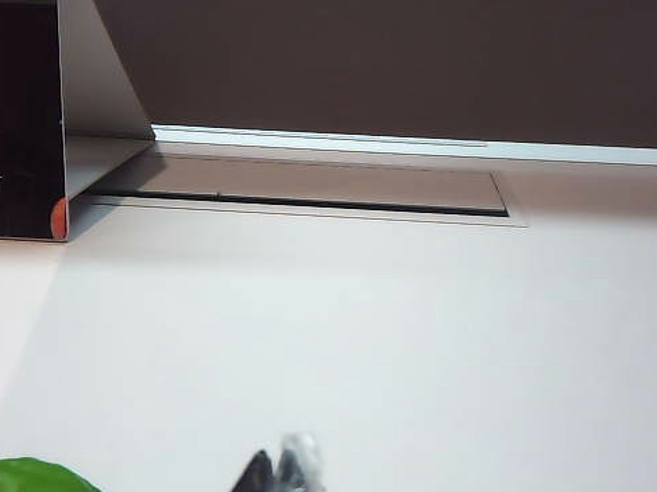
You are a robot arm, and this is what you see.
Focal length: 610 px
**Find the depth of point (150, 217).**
499 mm

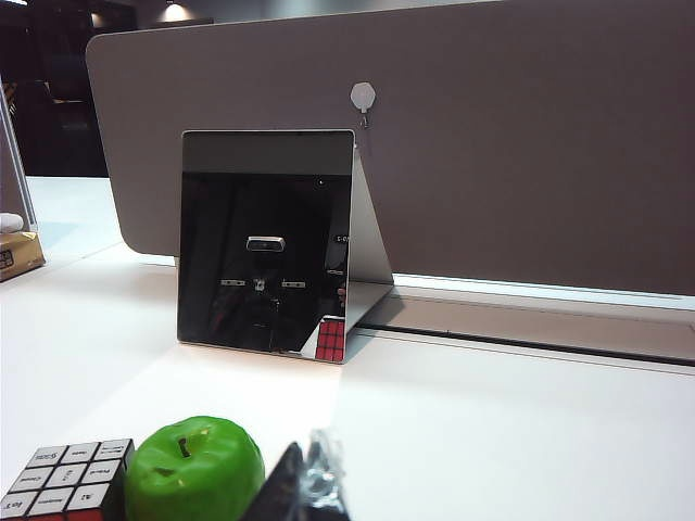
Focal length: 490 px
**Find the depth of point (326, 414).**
422 mm

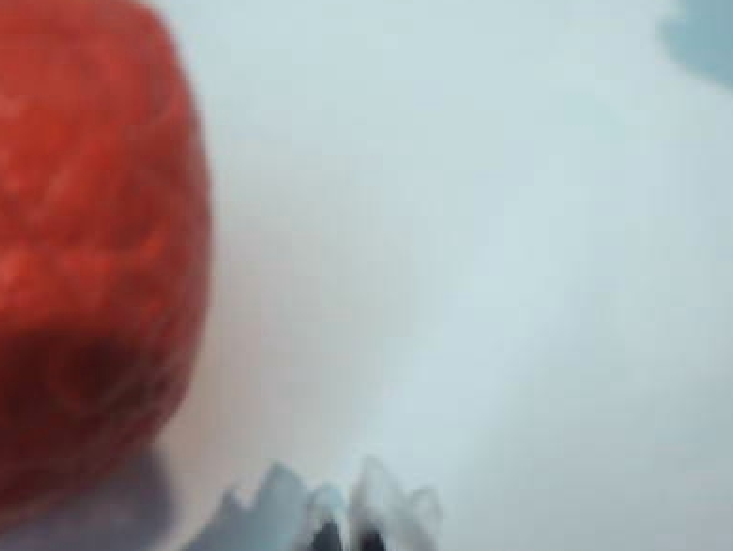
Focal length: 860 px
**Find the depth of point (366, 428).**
158 mm

